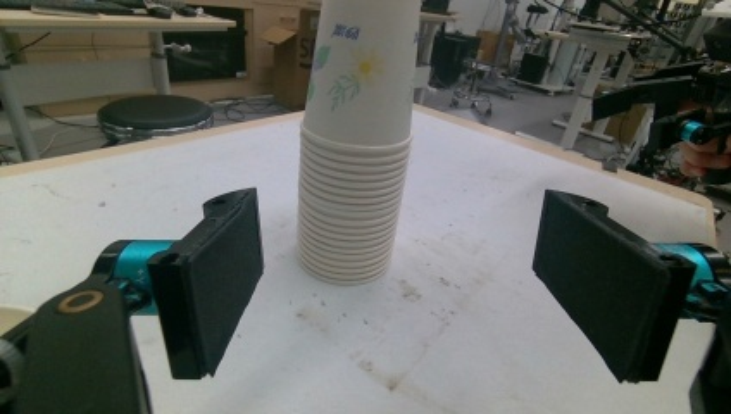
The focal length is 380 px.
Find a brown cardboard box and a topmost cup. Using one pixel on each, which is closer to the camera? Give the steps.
Brown cardboard box: pixel (293, 43), depth ~ 242.7 cm
Topmost cup: pixel (359, 107), depth ~ 20.3 cm
Compare the depths: 20.3 < 242.7
Closer: topmost cup
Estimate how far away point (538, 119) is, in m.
3.315
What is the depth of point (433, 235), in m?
0.329
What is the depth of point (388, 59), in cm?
19.6
